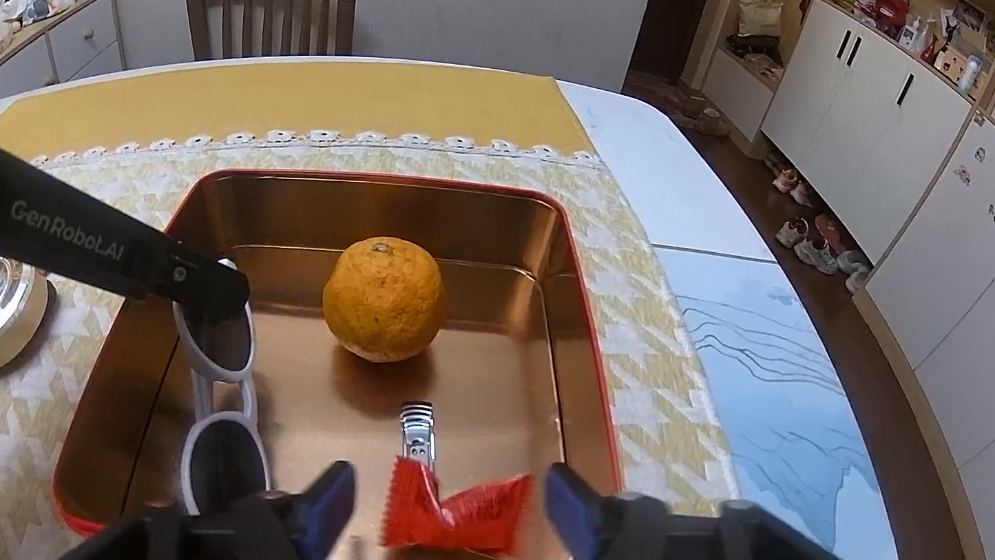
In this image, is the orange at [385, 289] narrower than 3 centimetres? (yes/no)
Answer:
No.
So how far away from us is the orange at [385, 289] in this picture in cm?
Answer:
~19.8 centimetres.
